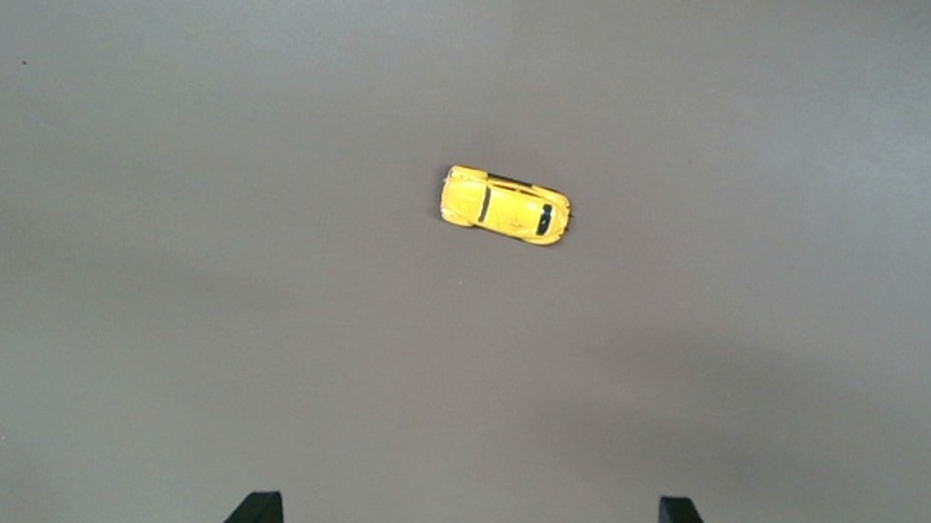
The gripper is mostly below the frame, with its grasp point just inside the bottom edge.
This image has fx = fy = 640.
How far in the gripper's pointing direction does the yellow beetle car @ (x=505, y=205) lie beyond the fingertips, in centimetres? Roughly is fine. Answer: 36 centimetres.
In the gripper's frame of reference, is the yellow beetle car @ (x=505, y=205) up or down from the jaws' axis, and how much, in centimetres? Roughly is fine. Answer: 8 centimetres up.
